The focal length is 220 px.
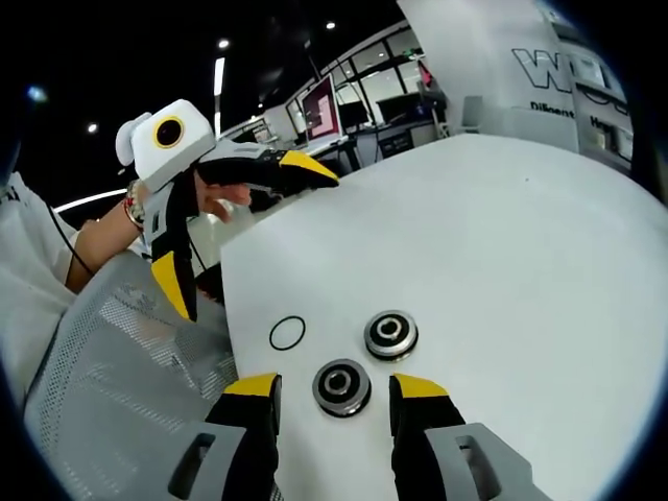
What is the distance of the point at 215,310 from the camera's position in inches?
11.67

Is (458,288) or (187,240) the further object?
(458,288)

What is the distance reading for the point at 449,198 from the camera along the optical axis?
1.088ft

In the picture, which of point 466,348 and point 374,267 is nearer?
point 466,348

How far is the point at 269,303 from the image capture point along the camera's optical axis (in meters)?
0.271

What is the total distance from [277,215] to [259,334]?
0.389 metres

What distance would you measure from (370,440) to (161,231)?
209 millimetres

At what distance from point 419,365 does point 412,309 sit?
0.057 meters

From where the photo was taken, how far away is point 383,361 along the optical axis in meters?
0.162

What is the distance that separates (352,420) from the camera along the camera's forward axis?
0.132 meters

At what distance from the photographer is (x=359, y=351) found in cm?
17.8

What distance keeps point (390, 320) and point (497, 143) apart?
34.21 inches

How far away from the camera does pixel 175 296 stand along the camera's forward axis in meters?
0.113

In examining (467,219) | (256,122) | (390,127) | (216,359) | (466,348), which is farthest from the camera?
(256,122)

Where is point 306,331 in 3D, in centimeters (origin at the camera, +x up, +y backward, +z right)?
(-6.2, -21.5, -3.0)

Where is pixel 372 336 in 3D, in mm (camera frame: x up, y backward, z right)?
(-52, -165, 28)

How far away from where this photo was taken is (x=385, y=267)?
25.0cm

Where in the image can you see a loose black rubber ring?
[287,332]
